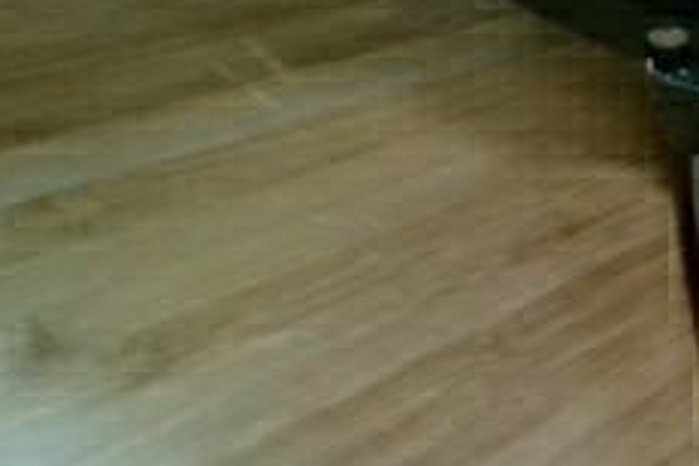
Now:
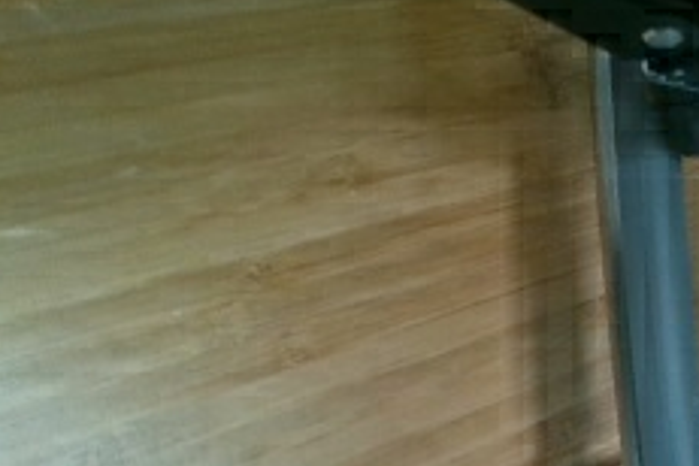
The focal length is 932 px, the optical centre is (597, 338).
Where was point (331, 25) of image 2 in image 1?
[523, 77]
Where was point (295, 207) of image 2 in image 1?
[513, 270]
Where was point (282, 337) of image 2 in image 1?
[516, 403]
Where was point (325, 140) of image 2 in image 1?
[530, 197]
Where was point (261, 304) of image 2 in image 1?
[495, 373]
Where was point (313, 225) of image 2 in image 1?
[529, 286]
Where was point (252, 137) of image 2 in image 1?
[470, 204]
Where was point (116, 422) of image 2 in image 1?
out of view
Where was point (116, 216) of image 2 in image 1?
[365, 305]
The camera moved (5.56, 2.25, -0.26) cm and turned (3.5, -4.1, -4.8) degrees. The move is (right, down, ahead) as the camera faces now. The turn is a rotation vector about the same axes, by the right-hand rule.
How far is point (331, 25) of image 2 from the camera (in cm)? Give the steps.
In image 1: (523, 77)
Lens distortion: small
Without the rotation = (523, 77) rotated by (-3.5, 4.1, 4.8) degrees = (610, 136)
Disparity in x = 610 - 331 = 279 px
Pixels from centre = 610 - 597 = 13 px
Depth = (focal length × move right - pixels from centre × move ahead) / disparity = (932 × 5.56 - 13 × (-0.26)) / 279 = (5181.92 - (-3.38)) / 279 = 5185.3 / 279 = 18.6 cm
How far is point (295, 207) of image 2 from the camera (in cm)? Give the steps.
In image 1: (513, 270)
Lens distortion: small
Without the rotation = (513, 270) rotated by (-3.5, 4.1, 4.8) degrees = (584, 323)
Disparity in x = 584 - 295 = 289 px
Pixels from centre = 584 - 597 = -13 px
Depth = (focal length × move right - pixels from centre × move ahead) / disparity = (932 × 5.56 - (-13) × (-0.26)) / 289 = (5181.92 - 3.38) / 289 = 5178.54 / 289 = 17.9 cm
